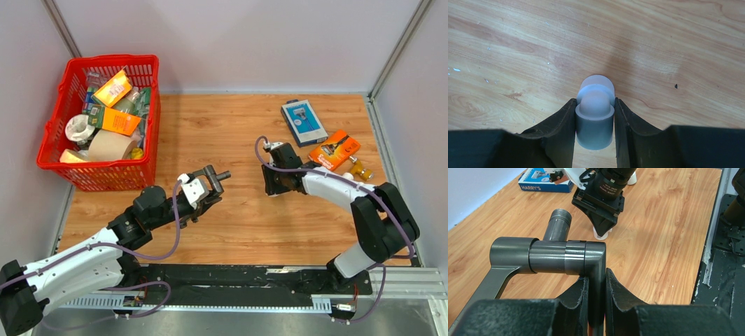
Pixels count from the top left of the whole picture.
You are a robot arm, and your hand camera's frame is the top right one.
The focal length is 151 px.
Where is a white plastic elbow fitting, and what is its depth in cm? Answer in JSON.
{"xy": [595, 126], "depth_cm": 11.8}
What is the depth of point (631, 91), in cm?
16.5
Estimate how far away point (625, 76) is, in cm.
16.0
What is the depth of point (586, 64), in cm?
16.0
